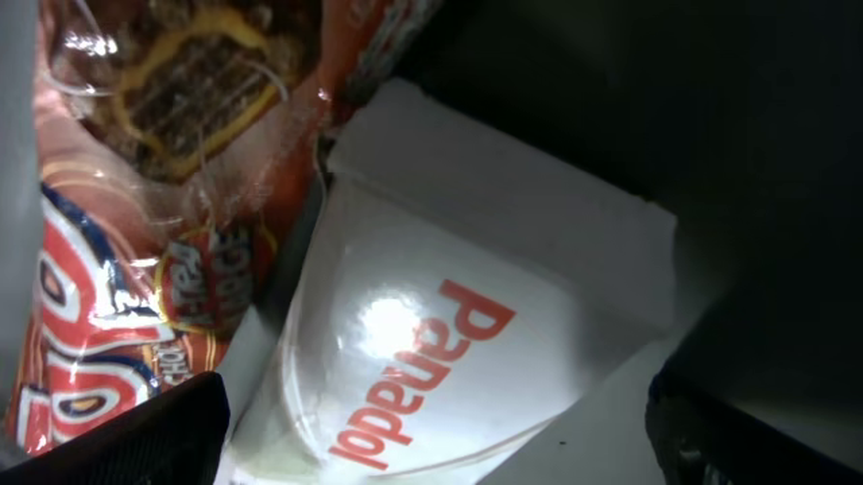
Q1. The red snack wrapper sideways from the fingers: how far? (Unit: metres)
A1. left 0.03

